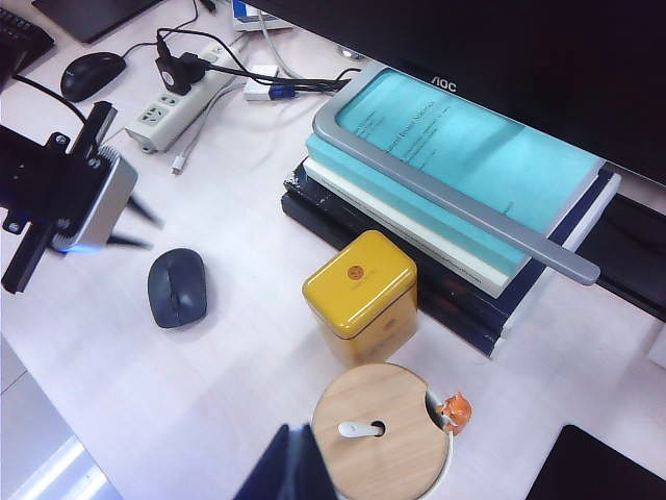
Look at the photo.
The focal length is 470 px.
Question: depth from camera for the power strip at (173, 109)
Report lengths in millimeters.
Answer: That's 654 mm.

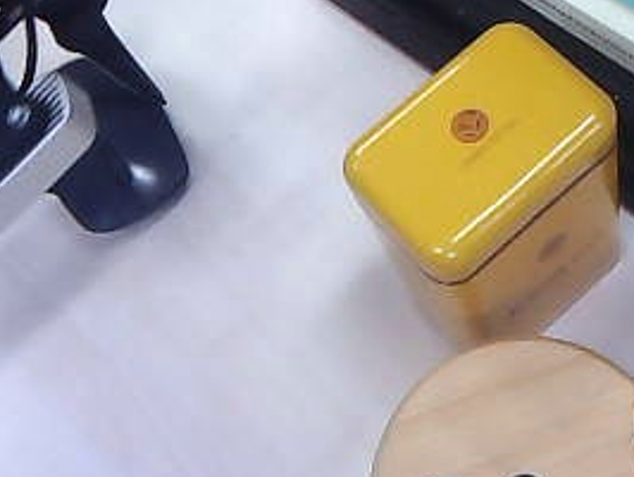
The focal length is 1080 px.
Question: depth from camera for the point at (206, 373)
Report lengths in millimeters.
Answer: That's 495 mm.

